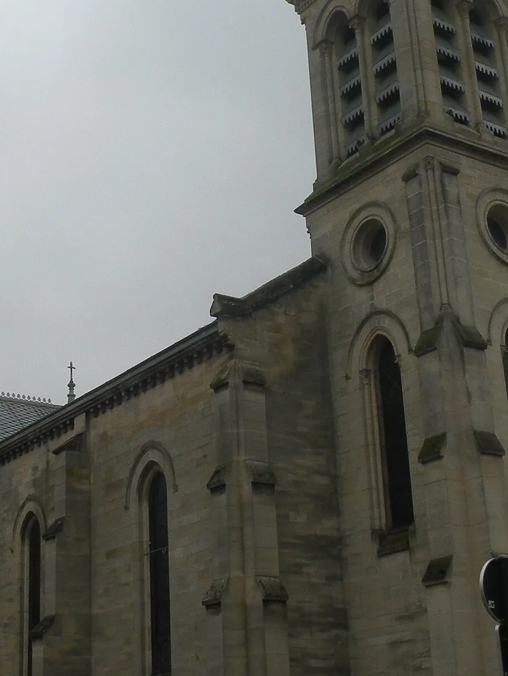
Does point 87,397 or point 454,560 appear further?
point 87,397

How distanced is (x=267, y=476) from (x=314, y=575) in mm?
2083

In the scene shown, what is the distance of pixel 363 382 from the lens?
23.7 m

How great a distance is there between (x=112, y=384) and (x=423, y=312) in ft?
26.9

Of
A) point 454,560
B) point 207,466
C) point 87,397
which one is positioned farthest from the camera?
point 87,397

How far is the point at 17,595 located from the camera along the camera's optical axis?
101 ft

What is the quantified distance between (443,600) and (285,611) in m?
3.04

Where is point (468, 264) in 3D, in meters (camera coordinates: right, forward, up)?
(4.07, 23.12, 1.40)

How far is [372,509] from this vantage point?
898 inches

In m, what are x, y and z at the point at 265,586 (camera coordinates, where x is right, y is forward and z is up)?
(0.20, 21.57, -4.36)

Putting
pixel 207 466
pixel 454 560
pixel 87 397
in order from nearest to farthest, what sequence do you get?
pixel 454 560 → pixel 207 466 → pixel 87 397

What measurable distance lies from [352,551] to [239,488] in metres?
2.60

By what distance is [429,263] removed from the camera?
22530mm

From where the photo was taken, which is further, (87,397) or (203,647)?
(87,397)

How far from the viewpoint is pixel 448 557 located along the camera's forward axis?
66.2 ft

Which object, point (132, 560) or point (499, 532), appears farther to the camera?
point (132, 560)

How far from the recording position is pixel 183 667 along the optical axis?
23.7 meters

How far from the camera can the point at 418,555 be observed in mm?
21627

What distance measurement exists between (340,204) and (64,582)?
405 inches

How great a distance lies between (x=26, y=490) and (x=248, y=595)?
36.6 feet

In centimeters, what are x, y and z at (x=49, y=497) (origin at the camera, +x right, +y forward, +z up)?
(-498, 2956, -387)

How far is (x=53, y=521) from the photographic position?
90.3 ft

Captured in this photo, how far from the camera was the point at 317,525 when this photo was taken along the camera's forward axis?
23.2 meters
